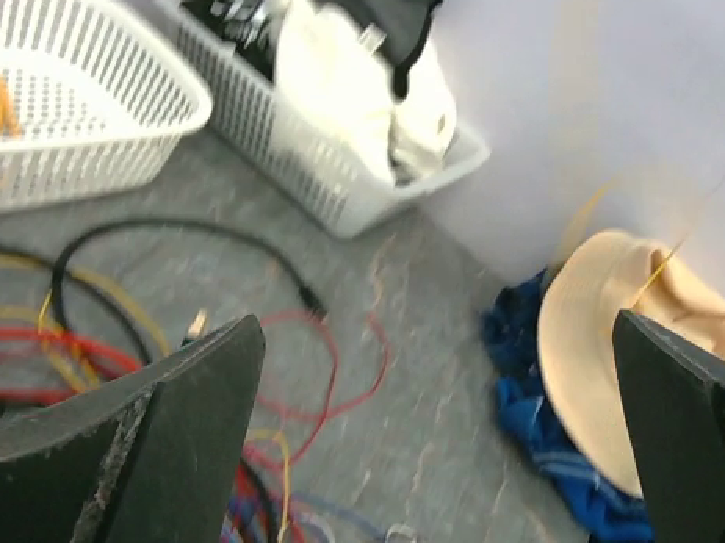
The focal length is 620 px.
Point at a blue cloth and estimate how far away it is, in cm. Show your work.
Location: (611, 514)
Edge pixels: (498, 296), (605, 542)
Size in the image = √((605 - 498)² + (542 - 296)²) = 268 px
Real size ≈ 25.4 cm
Depth = focal length · real size / size in the image = 620 · 25.4 / 268 = 58.8 cm
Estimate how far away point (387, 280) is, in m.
0.641
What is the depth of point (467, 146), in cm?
76.7
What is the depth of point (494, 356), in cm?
63.5
